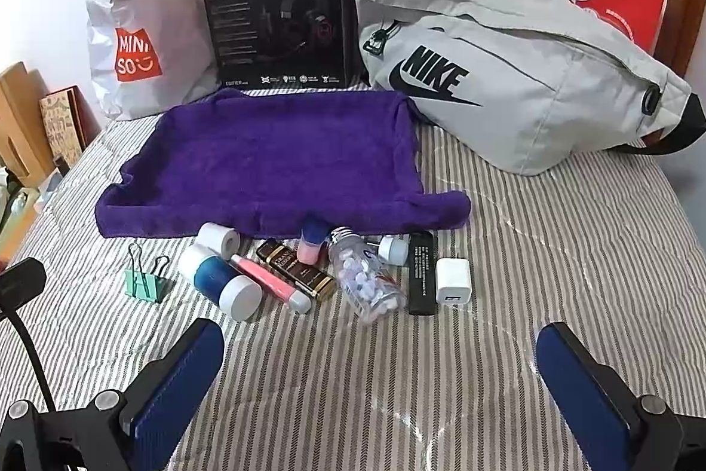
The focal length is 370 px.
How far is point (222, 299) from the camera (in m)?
0.258
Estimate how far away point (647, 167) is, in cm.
41.8
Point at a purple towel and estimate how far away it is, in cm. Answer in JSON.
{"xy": [278, 157], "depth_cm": 41.1}
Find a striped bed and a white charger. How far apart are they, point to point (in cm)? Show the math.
Striped bed: pixel (552, 241), depth: about 33.1 cm
White charger: pixel (452, 282), depth: about 27.7 cm
Gap across the image: about 11.5 cm
Depth gap = 33.1 - 27.7 = 5.4 cm
Total distance = sqrt(gap across the image^2 + depth gap^2) = sqrt(11.5^2 + 5.4^2) = 12.7 cm
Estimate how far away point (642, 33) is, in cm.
39.8
